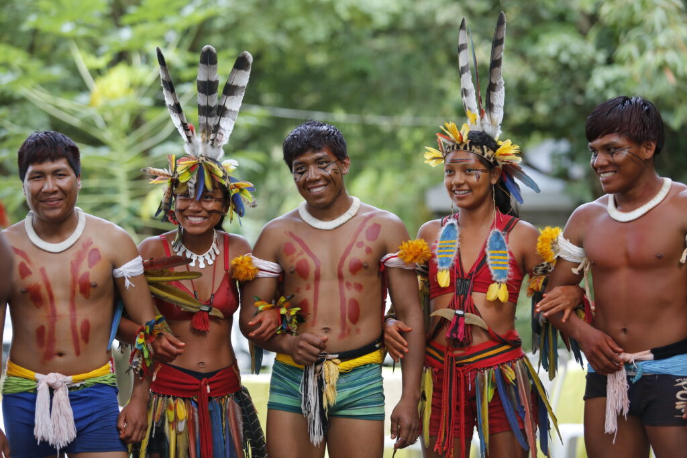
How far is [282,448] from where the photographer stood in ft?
23.9

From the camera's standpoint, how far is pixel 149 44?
19.0m

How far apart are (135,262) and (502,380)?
183 centimetres

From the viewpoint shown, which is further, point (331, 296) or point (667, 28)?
point (667, 28)

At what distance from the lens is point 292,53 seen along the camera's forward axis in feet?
79.7

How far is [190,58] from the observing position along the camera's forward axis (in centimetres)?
1905

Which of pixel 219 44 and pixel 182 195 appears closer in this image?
pixel 182 195

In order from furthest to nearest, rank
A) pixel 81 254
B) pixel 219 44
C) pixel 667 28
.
pixel 219 44 > pixel 667 28 > pixel 81 254

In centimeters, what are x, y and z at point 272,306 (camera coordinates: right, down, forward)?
(-34, 37, 745)

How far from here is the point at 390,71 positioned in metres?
26.4

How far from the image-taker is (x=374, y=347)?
7484mm

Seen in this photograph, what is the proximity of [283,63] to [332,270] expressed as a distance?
1868 cm

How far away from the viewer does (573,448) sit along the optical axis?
382 inches

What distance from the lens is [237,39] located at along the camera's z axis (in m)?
22.2

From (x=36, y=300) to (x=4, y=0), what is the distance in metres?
12.9

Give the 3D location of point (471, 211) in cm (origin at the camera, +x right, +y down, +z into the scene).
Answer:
(65, -9, 783)

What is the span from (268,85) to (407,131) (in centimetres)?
359

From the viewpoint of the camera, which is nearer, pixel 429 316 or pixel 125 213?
pixel 429 316

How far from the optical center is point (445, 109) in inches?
1163

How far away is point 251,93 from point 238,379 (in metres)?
19.4

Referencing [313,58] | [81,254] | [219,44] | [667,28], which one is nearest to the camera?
[81,254]

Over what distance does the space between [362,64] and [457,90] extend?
3.25 metres

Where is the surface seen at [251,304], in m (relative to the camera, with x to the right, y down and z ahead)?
(-0.45, 0.37, 7.55)
